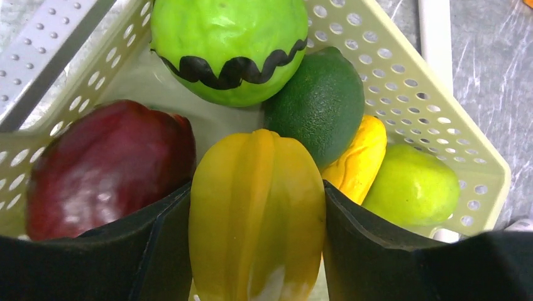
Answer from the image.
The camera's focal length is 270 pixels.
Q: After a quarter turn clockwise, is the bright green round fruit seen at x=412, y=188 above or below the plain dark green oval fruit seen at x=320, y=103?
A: below
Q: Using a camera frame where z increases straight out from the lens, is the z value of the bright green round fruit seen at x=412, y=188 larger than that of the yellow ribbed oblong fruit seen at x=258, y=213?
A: yes
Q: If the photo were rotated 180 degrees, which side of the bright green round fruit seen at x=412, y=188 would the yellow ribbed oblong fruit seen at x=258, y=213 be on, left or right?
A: right
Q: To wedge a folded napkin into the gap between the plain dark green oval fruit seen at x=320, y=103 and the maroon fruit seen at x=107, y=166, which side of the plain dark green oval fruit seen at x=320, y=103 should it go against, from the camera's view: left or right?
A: left
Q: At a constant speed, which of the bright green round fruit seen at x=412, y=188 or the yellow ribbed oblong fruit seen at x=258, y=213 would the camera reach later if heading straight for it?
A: the bright green round fruit
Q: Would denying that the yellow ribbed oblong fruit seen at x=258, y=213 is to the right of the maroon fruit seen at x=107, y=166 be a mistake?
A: yes
